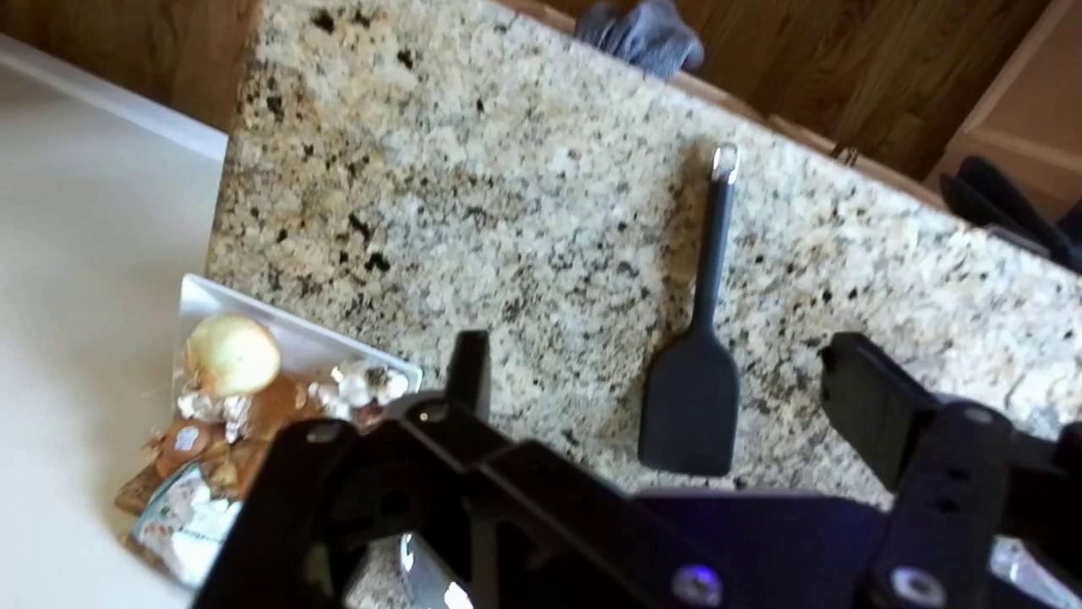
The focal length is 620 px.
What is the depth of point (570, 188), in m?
0.573
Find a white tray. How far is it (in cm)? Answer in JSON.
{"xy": [296, 332], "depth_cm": 66.4}
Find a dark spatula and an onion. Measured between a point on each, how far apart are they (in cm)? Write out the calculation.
Dark spatula: pixel (693, 406), depth ≈ 62.3 cm
Onion: pixel (233, 353), depth ≈ 62.1 cm
Offset in the image plane ≈ 46.4 cm
Depth offset = 62.3 − 62.1 = 0.2 cm
Total distance = √(offset in the image plane² + depth offset²) = √(46.4² + 0.2²) = 46.4 cm
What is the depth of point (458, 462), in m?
0.100
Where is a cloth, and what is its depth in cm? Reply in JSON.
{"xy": [647, 37], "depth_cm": 63.5}
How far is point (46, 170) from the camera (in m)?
1.192
